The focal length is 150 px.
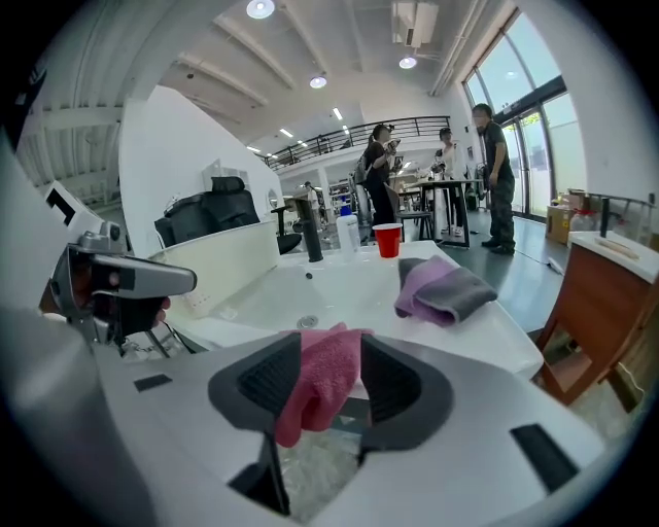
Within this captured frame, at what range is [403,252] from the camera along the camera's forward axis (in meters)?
0.379

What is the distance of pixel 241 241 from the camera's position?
1.133 feet

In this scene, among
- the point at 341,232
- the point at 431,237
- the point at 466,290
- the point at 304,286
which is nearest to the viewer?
the point at 466,290

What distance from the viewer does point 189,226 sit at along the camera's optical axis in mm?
1073

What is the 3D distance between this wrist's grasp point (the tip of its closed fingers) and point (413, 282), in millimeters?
200

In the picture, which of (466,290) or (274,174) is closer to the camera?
(466,290)

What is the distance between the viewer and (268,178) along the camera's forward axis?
3.848 metres

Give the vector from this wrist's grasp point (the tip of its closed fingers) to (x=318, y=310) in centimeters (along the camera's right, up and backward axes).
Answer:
(-2.5, -8.4, -30.9)

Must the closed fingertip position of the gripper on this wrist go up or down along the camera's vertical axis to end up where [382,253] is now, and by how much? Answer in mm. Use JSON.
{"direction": "up", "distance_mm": 71}

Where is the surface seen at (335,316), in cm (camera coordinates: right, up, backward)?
(1.3, -14.6, -39.0)

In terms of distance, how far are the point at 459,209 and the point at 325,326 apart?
2.573 meters

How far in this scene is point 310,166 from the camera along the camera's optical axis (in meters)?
5.415

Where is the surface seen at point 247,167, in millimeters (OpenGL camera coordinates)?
(-1956, 2214, -3092)

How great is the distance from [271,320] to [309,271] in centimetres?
17.9

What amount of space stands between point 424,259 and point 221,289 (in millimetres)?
436

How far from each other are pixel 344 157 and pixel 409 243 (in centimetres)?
596.1

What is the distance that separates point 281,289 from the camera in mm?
447

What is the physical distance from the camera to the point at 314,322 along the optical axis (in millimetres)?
387

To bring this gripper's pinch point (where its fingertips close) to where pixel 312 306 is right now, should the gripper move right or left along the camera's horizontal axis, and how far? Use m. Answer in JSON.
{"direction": "left", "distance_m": 0.043}

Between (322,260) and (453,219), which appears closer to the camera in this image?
(322,260)

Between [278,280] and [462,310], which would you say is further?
[278,280]

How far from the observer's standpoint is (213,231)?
116.9 centimetres

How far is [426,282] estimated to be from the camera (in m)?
0.211

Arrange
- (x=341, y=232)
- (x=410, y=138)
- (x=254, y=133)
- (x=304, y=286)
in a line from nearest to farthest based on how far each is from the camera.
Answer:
(x=341, y=232) < (x=304, y=286) < (x=410, y=138) < (x=254, y=133)

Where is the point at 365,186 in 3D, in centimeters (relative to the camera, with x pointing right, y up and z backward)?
(41.3, 87.9, -171.9)

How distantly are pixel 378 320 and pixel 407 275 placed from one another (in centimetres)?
12.9

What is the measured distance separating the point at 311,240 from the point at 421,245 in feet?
1.022
